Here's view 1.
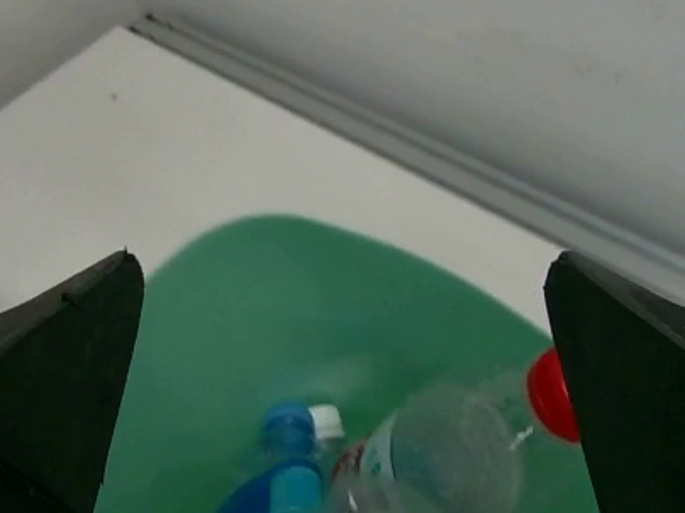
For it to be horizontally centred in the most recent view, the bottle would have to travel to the left.
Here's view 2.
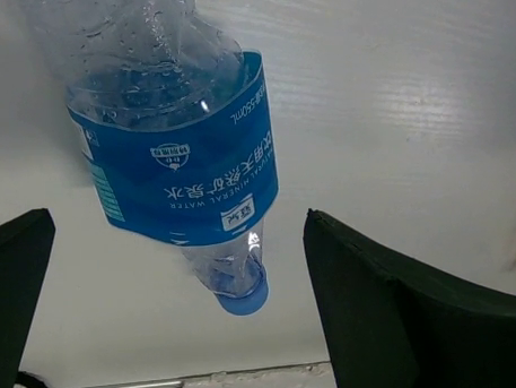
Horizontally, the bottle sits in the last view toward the left.
